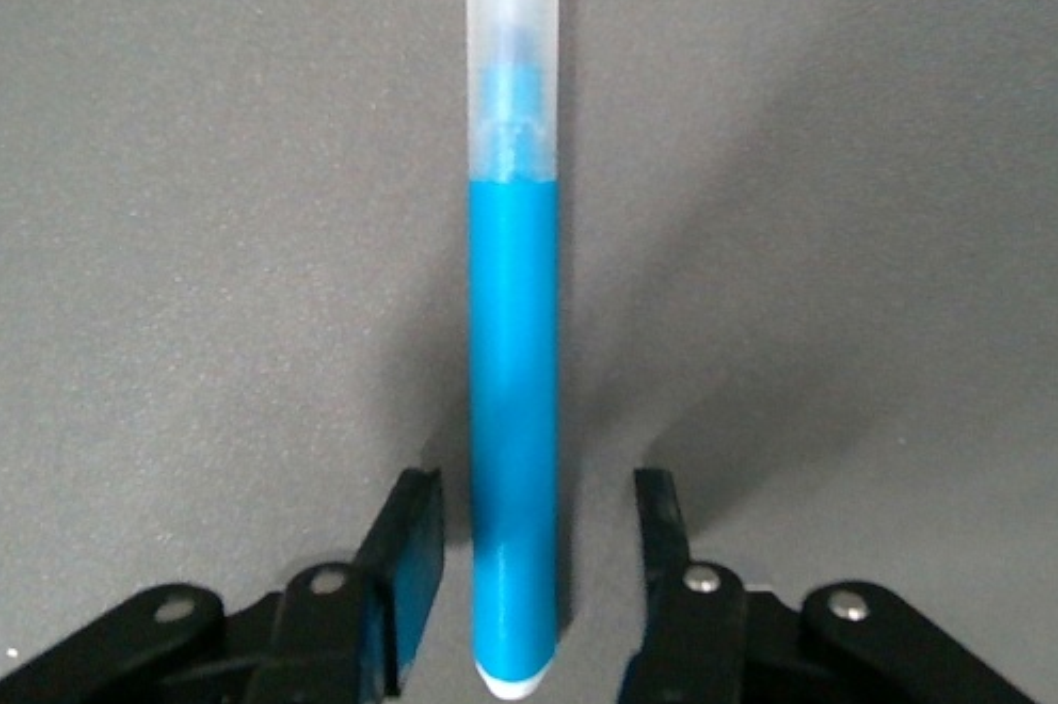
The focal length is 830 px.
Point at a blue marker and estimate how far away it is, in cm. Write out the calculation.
Position in the image: (517, 361)
Edges: (470, 331), (557, 331)
Span in the image = 557 - 470 = 87 px
Physical span: about 1.5 cm
Depth = focal length * physical span / span in the image = 830 * 1.5 / 87 = 14.3 cm
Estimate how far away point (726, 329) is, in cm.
15.2
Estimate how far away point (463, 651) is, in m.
0.16
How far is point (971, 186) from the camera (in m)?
0.15
